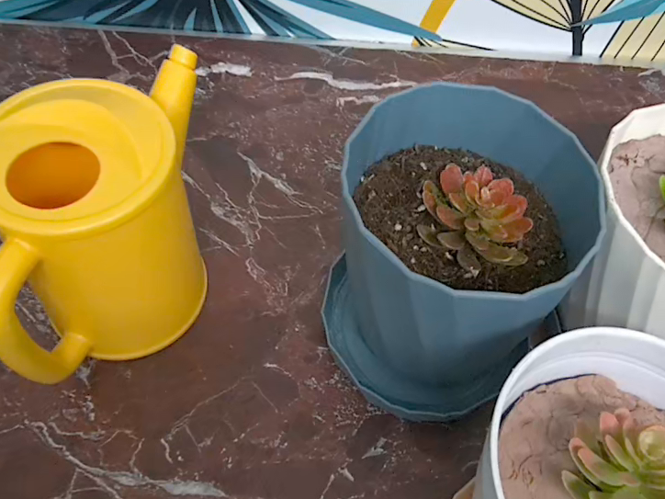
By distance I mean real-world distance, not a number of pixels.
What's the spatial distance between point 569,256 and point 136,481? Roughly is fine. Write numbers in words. Two hundred sixty-four millimetres.
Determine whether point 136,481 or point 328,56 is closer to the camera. Point 136,481.
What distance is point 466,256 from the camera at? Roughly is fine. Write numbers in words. Three hundred twenty-two millimetres.
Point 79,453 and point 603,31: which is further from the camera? Point 603,31.
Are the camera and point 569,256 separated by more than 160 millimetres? Yep.
